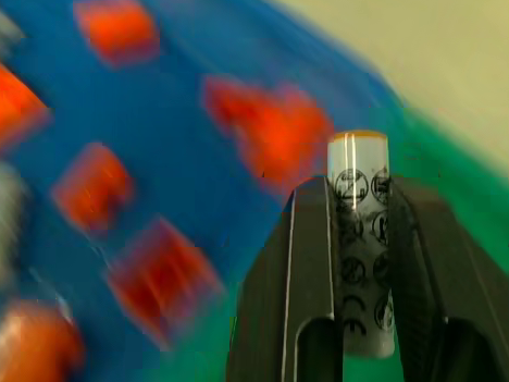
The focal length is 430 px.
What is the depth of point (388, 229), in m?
0.089
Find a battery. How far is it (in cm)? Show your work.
Location: (360, 224)
Edges: (357, 131), (364, 356)
Span in pixels = √((364 - 357)² + (356 - 131)²) = 225 px
Physical span ≈ 4.8 cm
Distance = focal length · physical span / span in pixels = 430 · 4.8 / 225 = 9.2 cm
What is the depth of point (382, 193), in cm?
9.2
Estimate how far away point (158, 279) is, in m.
0.179
